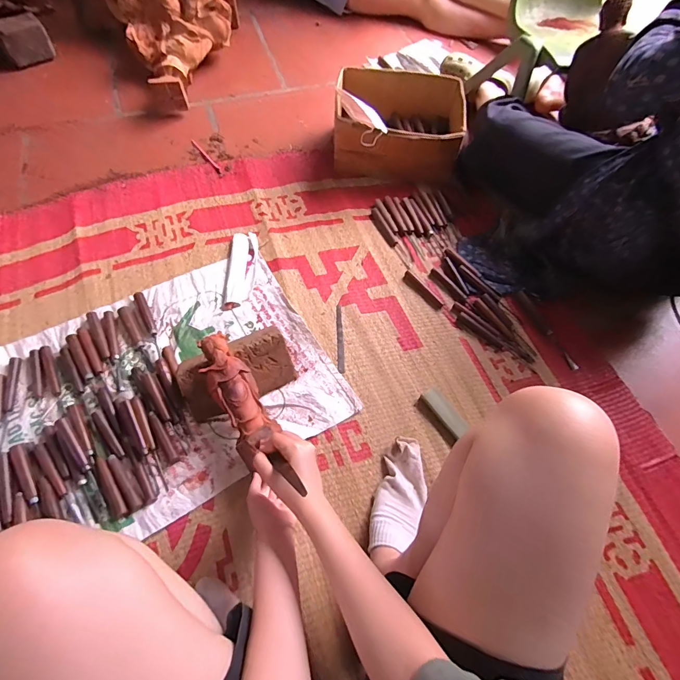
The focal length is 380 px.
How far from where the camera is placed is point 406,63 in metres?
1.308

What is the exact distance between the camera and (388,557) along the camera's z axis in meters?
0.579

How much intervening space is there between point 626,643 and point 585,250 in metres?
0.710

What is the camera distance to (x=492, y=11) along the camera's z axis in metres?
1.382

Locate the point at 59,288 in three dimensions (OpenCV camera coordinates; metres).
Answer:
(-0.628, -0.116, 0.852)

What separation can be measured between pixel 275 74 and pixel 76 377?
3.668 feet

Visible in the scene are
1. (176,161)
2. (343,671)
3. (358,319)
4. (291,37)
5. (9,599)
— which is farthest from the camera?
(291,37)

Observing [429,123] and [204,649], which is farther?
[429,123]

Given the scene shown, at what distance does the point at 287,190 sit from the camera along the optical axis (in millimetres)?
1017

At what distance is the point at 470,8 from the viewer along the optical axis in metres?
1.391

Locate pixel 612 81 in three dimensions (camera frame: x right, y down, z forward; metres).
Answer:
(0.453, -0.431, 0.635)

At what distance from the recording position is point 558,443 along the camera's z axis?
1.168ft

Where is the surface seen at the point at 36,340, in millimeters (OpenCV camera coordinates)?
(-620, 2, 780)

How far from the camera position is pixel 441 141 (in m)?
0.929

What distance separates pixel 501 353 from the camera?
82.9cm

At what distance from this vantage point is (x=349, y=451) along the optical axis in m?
0.725

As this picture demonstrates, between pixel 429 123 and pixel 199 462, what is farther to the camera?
pixel 429 123

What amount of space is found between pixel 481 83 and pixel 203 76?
866mm

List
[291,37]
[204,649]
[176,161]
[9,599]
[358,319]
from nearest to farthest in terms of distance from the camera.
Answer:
[9,599], [204,649], [358,319], [176,161], [291,37]

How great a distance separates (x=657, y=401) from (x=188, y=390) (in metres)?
1.038

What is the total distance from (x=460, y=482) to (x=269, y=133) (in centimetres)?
111.1

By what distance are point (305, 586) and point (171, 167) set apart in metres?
1.051

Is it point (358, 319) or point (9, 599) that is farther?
point (358, 319)
